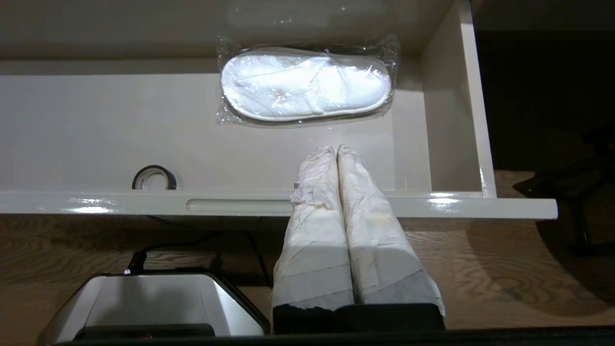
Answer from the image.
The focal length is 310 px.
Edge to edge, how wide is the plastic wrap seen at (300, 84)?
about 13.7 cm
